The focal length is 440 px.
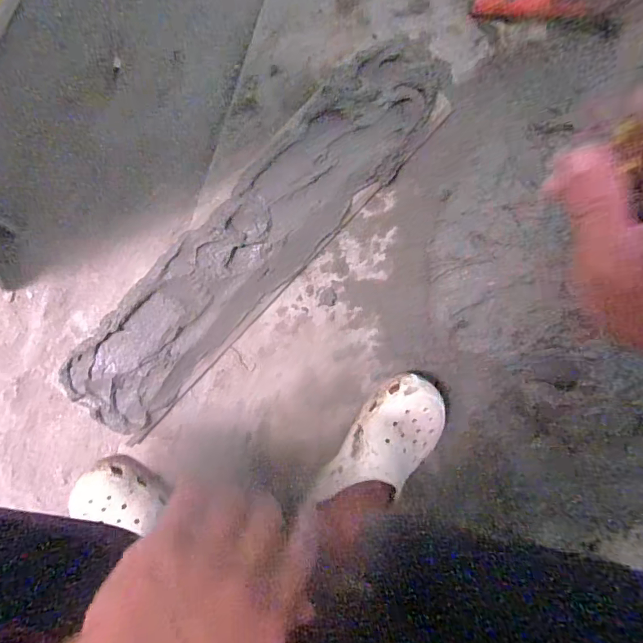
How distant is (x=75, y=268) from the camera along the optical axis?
508 millimetres

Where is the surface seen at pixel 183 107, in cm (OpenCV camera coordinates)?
(-17.0, -26.1, 51.0)

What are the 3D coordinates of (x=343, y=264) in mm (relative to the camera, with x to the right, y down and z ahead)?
(25, -74, 580)

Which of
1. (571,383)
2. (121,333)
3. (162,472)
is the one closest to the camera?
(121,333)

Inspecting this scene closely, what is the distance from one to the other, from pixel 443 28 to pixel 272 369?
1.592ft

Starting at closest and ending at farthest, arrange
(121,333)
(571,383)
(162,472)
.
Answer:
(121,333), (162,472), (571,383)

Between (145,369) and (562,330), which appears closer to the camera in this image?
(145,369)

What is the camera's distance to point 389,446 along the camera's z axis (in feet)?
1.827

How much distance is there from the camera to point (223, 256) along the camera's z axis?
0.516 m

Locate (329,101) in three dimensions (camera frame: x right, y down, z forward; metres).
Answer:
(0.006, -0.266, 0.534)

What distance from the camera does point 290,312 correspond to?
1.867 feet

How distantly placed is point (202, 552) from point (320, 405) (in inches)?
15.78

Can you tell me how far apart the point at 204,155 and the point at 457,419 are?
0.490 metres

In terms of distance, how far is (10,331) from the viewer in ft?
1.633

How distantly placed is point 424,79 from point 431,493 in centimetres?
53.9

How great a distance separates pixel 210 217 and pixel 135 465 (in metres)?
0.339

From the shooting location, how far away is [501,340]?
0.594m

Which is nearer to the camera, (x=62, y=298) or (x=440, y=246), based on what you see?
(x=62, y=298)

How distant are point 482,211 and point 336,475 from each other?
383 millimetres

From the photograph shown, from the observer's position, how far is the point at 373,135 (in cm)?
54.5

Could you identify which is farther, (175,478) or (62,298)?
(175,478)

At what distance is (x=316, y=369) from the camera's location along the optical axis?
1.950 feet

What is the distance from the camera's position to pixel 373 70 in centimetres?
54.4
